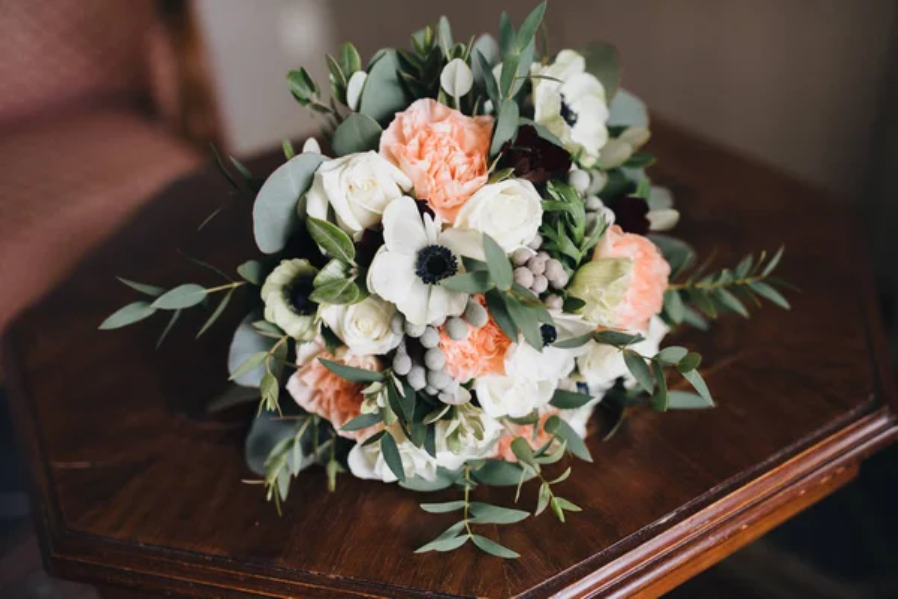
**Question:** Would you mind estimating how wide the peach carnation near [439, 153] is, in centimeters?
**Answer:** The physical width of the peach carnation near [439, 153] comes out to 6.4 cm.

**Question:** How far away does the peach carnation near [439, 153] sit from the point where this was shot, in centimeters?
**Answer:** The peach carnation near [439, 153] sits 73.6 cm from the camera.

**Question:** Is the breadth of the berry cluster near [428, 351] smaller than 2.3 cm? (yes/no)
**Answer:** No.

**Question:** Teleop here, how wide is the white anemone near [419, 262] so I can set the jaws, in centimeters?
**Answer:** The real width of the white anemone near [419, 262] is roughly 7.5 cm.

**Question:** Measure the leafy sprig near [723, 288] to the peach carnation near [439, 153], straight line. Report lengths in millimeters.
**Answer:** The distance from the leafy sprig near [723, 288] to the peach carnation near [439, 153] is 291 mm.

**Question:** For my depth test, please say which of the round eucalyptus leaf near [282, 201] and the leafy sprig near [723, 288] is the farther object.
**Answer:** Measured from the camera, the farther of the round eucalyptus leaf near [282, 201] and the leafy sprig near [723, 288] is the leafy sprig.

